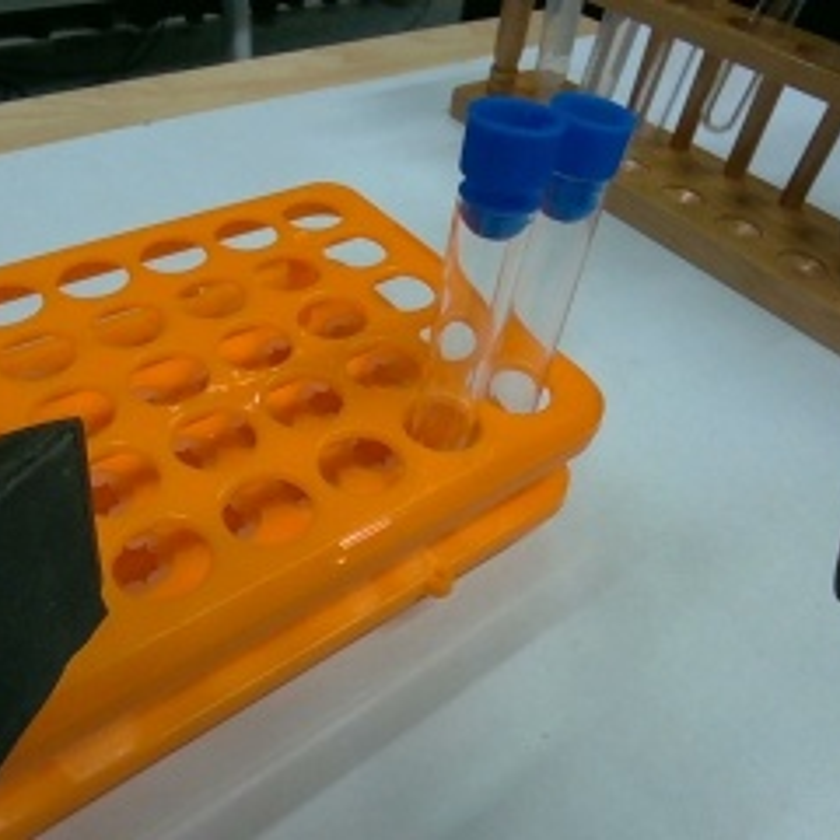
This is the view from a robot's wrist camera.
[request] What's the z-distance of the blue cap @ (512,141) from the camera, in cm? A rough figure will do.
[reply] It's about 12 cm away.
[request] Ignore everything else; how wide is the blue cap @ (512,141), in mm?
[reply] That'd be about 14 mm.
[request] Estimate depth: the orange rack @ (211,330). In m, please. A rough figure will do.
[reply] 0.19 m from the camera.
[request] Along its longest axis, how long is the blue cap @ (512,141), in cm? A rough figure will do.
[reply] Maybe 2 cm.
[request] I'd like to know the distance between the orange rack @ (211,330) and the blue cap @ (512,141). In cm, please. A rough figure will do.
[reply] About 10 cm, straight-line.
